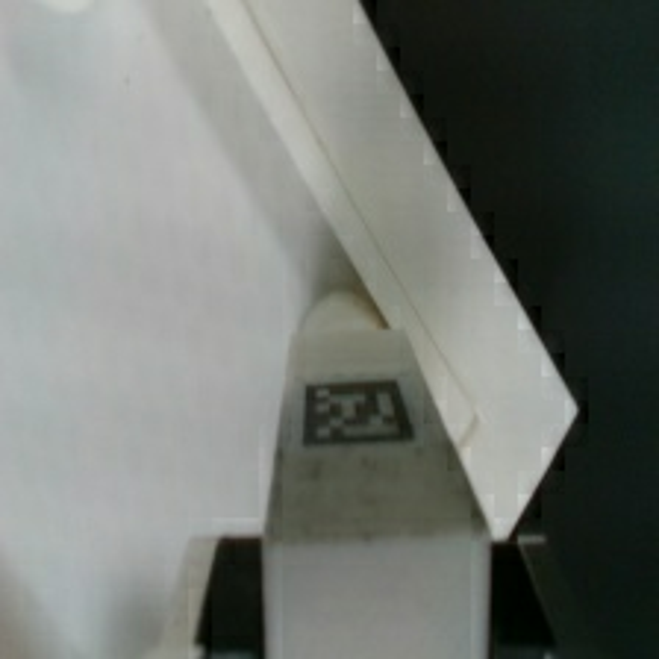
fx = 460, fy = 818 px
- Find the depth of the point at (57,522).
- Its depth is about 15.8 centimeters.
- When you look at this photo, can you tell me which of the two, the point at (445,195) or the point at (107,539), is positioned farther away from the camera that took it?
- I'd go with the point at (107,539).
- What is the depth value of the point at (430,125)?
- Approximately 14.9 centimeters.
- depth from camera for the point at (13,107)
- It's about 14.3 centimeters away.
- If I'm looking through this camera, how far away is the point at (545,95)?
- About 14.9 centimeters from the camera.
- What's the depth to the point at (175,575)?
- Roughly 16.1 centimeters from the viewpoint.
